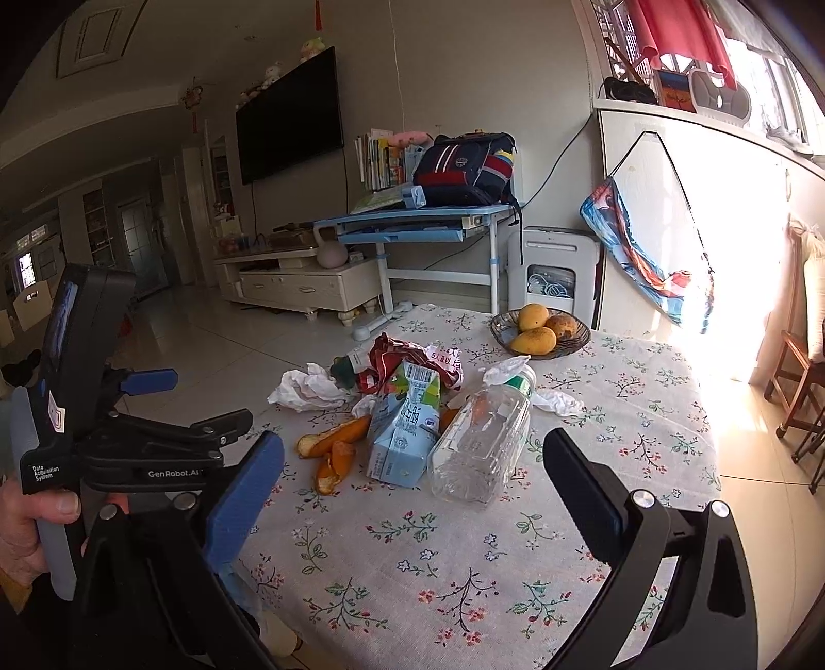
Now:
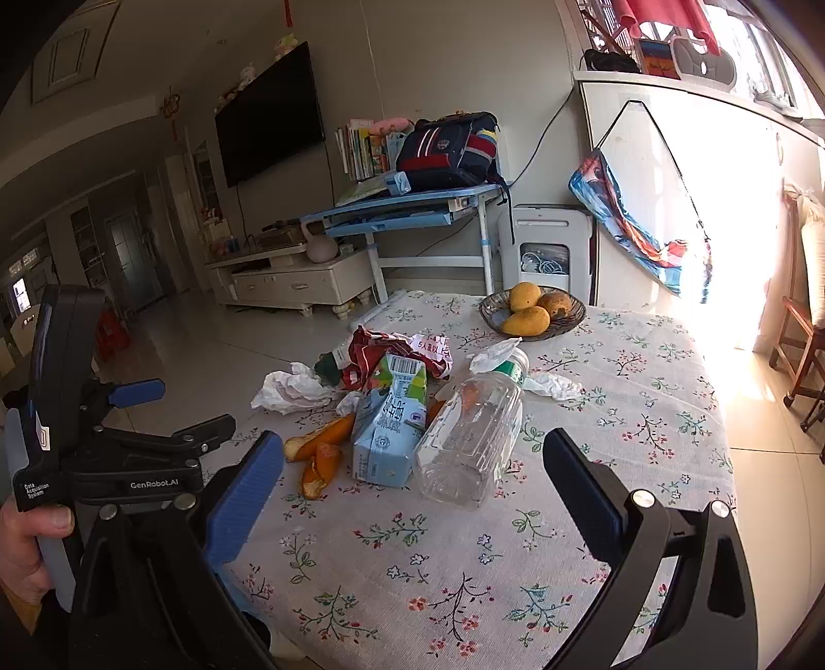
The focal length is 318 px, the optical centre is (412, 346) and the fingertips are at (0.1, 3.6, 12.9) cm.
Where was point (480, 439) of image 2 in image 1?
[492, 445]
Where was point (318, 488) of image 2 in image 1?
[331, 484]
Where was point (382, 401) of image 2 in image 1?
[399, 405]
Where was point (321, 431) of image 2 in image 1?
[337, 430]
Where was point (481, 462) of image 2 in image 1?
[494, 465]
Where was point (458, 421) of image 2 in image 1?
[468, 429]
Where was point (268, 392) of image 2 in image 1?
[285, 390]
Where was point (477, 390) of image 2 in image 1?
[487, 402]
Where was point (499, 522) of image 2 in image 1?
[504, 523]
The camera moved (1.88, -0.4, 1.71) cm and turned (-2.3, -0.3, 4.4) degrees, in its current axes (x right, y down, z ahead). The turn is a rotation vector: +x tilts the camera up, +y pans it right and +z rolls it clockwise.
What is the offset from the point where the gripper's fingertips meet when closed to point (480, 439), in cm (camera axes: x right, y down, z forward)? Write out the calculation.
In image 1: (492, 445)
Lens distortion: too large to triangulate
Estimated depth ≈ 20.4 cm
Right of the camera ≈ 4.5 cm
Down from the camera ≈ 6.3 cm
From the fingertips = (right, down, depth) - fingertips = (4.5, 6.3, 20.4) - (0.1, 3.6, 12.9) = (4.4, 2.7, 7.5) cm
Between the fingers? no
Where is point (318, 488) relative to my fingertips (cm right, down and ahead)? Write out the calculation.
In image 1: (331, 484)
Lens distortion: too large to triangulate
Estimated depth ≈ 23.0 cm
Right of the camera ≈ -7.6 cm
Down from the camera ≈ 11.5 cm
From the fingertips = (right, down, depth) - fingertips = (-7.6, 11.5, 23.0) - (0.1, 3.6, 12.9) = (-7.7, 7.9, 10.1) cm
Between the fingers? no
